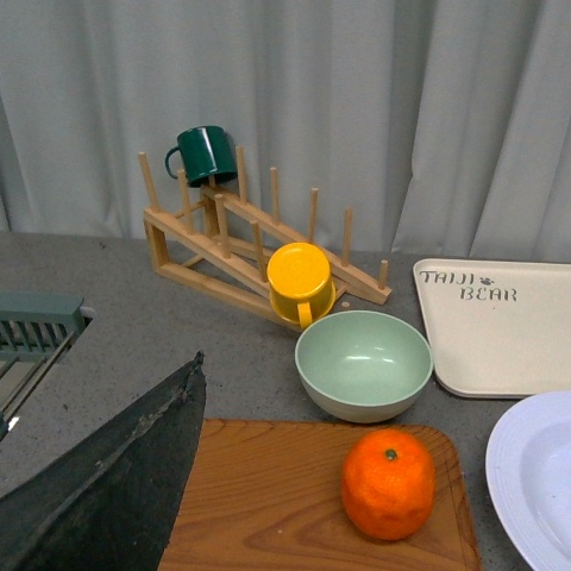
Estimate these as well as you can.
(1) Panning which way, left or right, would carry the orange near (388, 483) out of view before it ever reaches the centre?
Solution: left
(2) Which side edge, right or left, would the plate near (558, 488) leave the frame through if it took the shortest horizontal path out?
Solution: right
